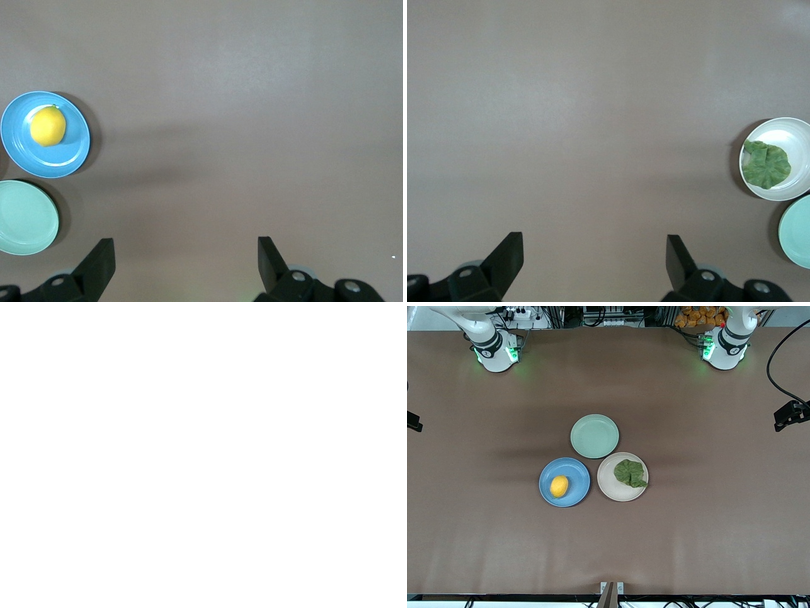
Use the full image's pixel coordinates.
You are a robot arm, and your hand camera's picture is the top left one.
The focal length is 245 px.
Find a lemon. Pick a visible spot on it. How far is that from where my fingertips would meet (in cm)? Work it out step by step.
Where the fingertips would meet: at (187, 240), depth: about 16.4 cm
Lemon: at (49, 125), depth: about 50.4 cm
Ahead = object depth - fingertip depth = 50.4 - 16.4 = 34.0 cm
Right of the fingertips: about -31.1 cm
Down from the fingertips: about -11.5 cm
Distance = sqrt(ahead^2 + right^2 + down^2) = sqrt(34.0^2 + (-31.1)^2 + (-11.5)^2) = 47.5 cm
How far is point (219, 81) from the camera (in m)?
0.54
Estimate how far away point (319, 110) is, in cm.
55.2
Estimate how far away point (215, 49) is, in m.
0.53
